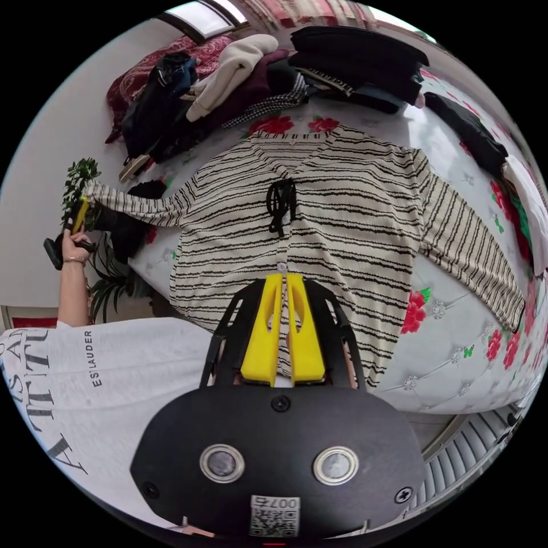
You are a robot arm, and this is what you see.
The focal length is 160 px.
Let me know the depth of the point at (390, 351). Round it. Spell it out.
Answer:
fifteen centimetres
